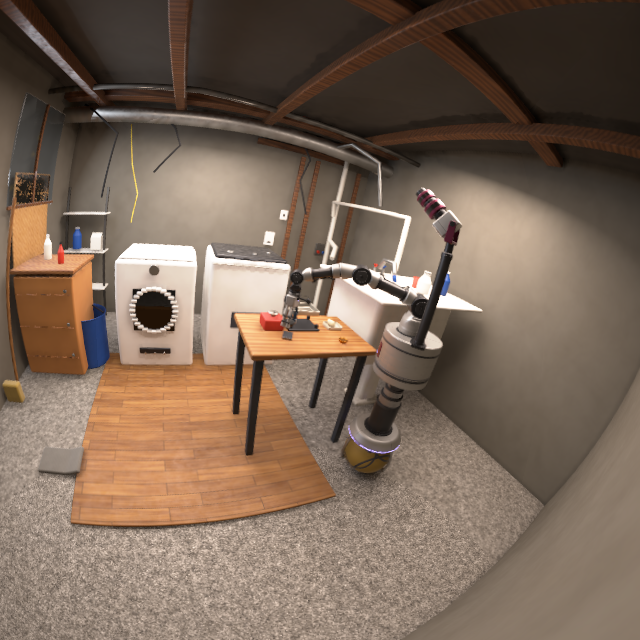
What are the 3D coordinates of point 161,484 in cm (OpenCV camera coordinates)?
(-93.9, 97.5, 131.1)

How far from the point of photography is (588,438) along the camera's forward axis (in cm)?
132.9

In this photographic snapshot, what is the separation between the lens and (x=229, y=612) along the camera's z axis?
757mm

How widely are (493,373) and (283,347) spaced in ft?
6.28

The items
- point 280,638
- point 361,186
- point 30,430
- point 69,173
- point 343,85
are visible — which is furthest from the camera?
point 361,186

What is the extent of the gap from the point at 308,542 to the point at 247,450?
28.65 inches

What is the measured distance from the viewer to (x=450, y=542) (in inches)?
50.74

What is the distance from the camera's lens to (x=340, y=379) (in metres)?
2.97

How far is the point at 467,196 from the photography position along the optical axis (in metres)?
2.43

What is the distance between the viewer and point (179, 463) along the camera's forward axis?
1501 millimetres

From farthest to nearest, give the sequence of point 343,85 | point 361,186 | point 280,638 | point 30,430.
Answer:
point 361,186, point 343,85, point 30,430, point 280,638

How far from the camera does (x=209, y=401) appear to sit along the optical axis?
2.14 m

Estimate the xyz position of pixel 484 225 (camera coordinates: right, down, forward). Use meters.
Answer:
(1.557, -0.895, 2.287)

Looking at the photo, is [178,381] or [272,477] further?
[178,381]

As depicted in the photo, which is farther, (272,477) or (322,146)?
(322,146)

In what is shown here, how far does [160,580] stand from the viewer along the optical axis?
2.601ft

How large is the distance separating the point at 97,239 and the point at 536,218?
4.45 meters

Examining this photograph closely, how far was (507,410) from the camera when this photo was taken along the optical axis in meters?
2.04

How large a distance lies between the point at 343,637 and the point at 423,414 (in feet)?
7.18

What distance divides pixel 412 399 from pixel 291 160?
10.798ft

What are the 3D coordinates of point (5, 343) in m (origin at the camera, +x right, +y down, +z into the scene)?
(-2.592, 0.194, 1.301)

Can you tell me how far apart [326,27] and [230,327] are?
242.7 cm

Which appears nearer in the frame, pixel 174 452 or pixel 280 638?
pixel 280 638
